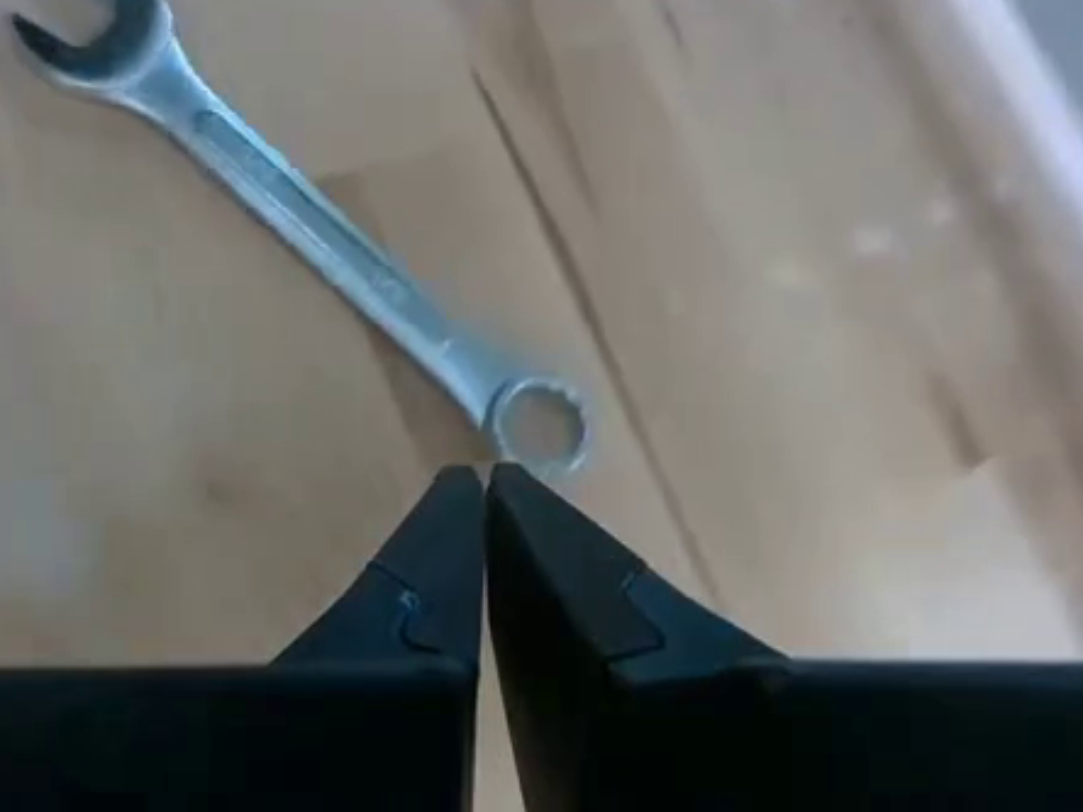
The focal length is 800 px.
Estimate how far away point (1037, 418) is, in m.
0.20
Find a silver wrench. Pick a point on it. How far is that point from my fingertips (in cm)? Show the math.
Where the fingertips would meet: pixel (514, 503), depth ~ 10.9 cm
Silver wrench: pixel (130, 69), depth ~ 14.3 cm
Ahead = object depth - fingertip depth = 14.3 - 10.9 = 3.4 cm
Right of the fingertips ~ -6.6 cm
Down from the fingertips ~ -7.2 cm
Total distance = sqrt(ahead**2 + right**2 + down**2) = sqrt(3.4**2 + (-6.6)**2 + (-7.2)**2) = 10.3 cm
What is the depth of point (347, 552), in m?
0.14
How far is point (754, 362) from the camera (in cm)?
17.4
